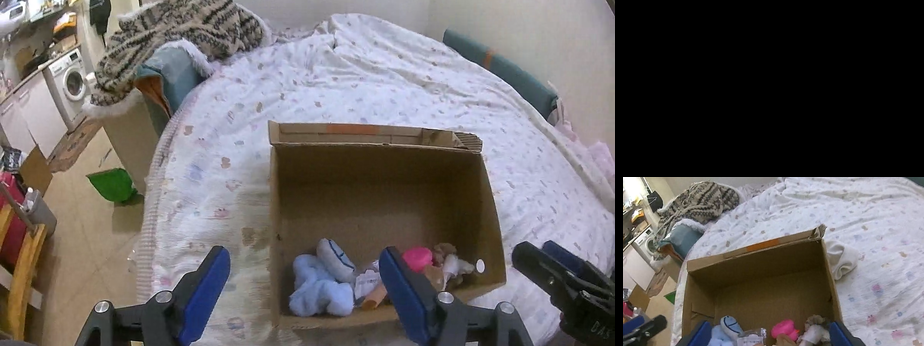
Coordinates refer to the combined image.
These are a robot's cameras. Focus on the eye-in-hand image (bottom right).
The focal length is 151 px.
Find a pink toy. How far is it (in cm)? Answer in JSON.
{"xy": [784, 328], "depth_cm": 25.5}
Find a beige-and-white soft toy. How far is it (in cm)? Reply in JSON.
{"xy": [815, 333], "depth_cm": 23.2}
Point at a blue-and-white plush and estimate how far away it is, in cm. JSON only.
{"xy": [730, 325], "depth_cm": 29.3}
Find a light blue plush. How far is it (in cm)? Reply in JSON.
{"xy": [721, 344], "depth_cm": 25.5}
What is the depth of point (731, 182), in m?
1.358
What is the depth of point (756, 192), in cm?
125.2
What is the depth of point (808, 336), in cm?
23.3
